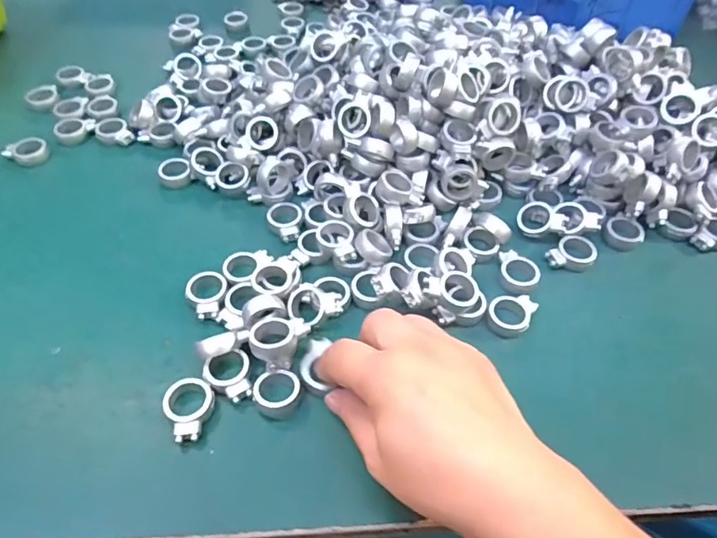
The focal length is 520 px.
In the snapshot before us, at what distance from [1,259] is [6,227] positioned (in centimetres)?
3.0

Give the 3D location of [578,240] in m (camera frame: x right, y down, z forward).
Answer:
(0.152, -0.020, 0.357)

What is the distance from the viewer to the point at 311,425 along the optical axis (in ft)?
0.929

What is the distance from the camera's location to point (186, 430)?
0.883ft

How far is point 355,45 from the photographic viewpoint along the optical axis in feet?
1.393

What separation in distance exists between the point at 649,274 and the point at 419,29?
26.6 cm

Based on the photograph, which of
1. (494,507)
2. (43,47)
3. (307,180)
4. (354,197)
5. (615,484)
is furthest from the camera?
(43,47)

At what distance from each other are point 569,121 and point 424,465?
29.9 centimetres

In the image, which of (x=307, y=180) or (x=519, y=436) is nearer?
(x=519, y=436)

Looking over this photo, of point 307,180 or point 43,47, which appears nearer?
point 307,180

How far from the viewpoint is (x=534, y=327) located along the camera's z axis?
1.065ft

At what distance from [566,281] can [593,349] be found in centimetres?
5.4

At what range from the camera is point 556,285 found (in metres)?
0.347

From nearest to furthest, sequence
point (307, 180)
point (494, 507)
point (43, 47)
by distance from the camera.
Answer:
1. point (494, 507)
2. point (307, 180)
3. point (43, 47)

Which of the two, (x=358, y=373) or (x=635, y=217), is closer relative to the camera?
(x=358, y=373)

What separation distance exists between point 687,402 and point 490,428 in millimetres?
151

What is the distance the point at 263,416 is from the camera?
0.932 feet

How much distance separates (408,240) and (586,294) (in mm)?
123

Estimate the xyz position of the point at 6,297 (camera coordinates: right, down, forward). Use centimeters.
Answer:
(-22.5, 1.8, 33.0)

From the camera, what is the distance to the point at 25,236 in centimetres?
36.4

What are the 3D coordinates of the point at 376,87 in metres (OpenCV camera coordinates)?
(0.014, -0.138, 0.392)

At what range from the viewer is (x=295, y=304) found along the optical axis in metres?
0.322

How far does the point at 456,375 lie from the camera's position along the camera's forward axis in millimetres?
229
